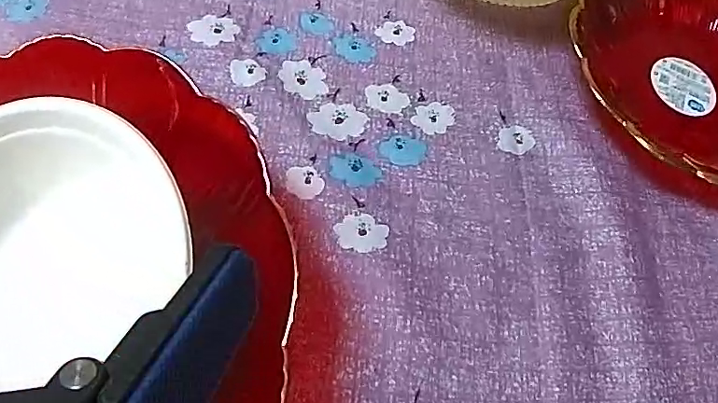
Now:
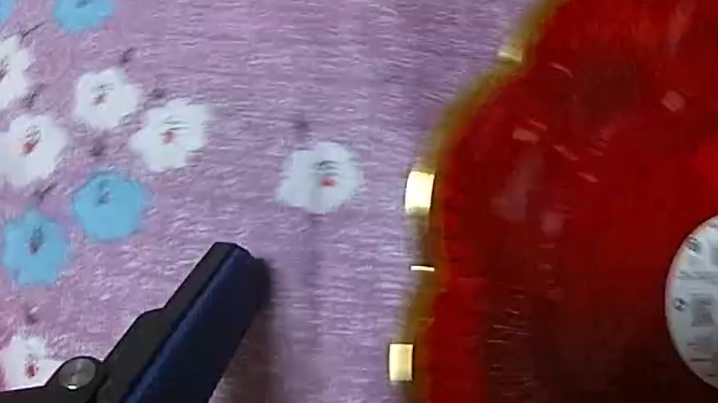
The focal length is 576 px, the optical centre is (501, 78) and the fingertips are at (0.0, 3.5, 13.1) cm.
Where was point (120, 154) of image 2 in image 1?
[406, 126]
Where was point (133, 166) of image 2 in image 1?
[415, 132]
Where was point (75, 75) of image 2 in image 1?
[362, 85]
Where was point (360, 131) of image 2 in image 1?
[532, 121]
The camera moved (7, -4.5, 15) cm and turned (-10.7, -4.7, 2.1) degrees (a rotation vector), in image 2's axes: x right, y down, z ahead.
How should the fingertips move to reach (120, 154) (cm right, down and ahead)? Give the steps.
In image 1: (406, 126)
Lens distortion: too large to triangulate
Depth by eye ≈ 11.7 cm
Right of the camera ≈ -9.3 cm
Down from the camera ≈ 1.9 cm
From the fingertips = (right, down, depth) − fingertips = (-9.3, 1.9, 11.7) − (0.0, 3.5, 13.1) = (-9.3, -1.6, -1.4) cm
Between the fingers? no
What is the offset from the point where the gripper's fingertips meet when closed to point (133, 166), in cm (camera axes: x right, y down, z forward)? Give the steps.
In image 1: (415, 132)
Lens distortion: too large to triangulate
Depth by eye ≈ 11.6 cm
Right of the camera ≈ -8.8 cm
Down from the camera ≈ 2.1 cm
From the fingertips = (right, down, depth) − fingertips = (-8.8, 2.1, 11.6) − (0.0, 3.5, 13.1) = (-8.8, -1.4, -1.5) cm
Between the fingers? no
